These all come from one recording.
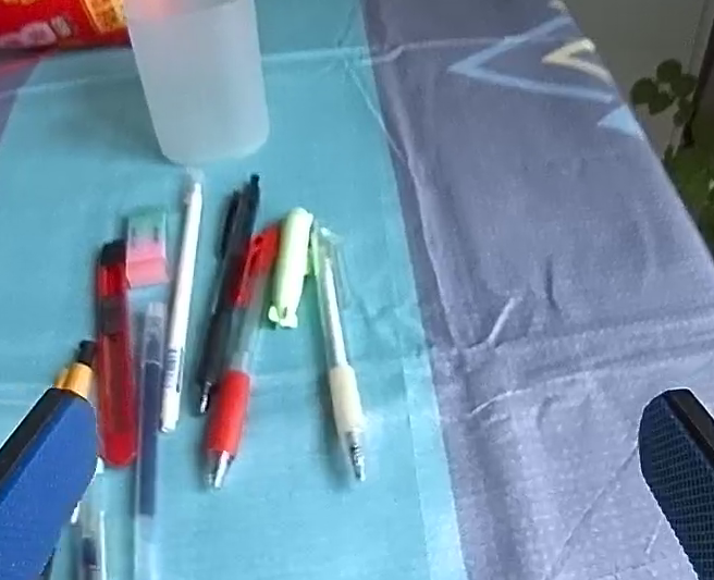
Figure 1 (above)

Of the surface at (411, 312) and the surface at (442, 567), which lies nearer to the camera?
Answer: the surface at (442, 567)
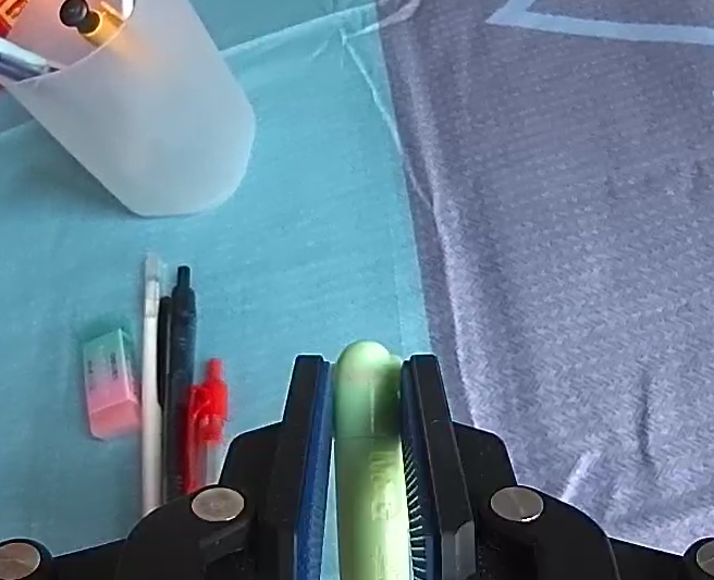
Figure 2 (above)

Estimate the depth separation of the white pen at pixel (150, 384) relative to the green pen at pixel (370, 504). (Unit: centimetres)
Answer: 11.9 centimeters
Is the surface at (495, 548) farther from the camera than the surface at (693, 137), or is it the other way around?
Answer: the surface at (693, 137)
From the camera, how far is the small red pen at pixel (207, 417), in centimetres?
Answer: 22.5 centimeters
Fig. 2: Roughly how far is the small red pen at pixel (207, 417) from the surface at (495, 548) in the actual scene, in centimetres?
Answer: 16.2 centimeters
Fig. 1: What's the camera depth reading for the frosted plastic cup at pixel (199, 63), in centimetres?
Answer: 31.7 centimeters
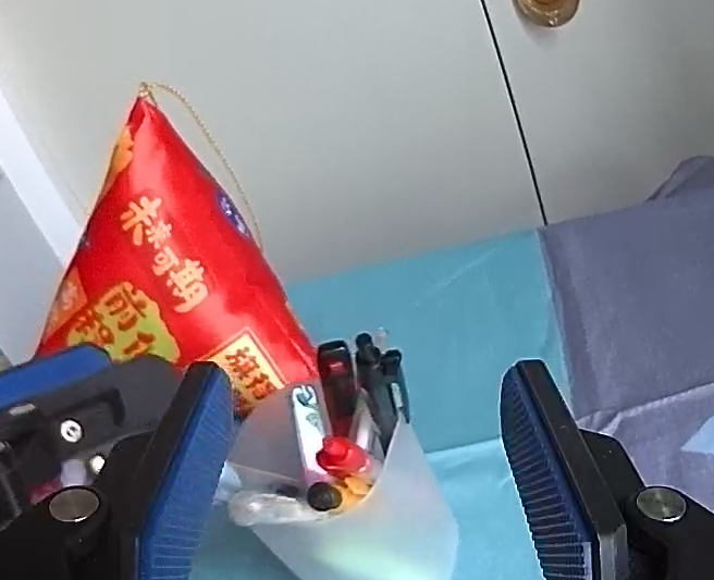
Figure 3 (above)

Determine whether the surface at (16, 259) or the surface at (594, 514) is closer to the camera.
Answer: the surface at (594, 514)
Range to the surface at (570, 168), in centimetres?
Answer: 64.4 centimeters
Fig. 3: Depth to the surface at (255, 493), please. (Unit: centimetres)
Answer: 23.8 centimeters
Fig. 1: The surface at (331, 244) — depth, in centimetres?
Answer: 32.2 centimeters
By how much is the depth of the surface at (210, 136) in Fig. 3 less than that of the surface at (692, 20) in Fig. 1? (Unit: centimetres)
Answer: 13.7 centimeters
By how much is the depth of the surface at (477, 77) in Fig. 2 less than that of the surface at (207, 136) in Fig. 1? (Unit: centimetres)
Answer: 9.0 centimeters
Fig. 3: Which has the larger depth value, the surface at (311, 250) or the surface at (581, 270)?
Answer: the surface at (311, 250)
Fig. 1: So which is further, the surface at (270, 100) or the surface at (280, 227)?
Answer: the surface at (270, 100)
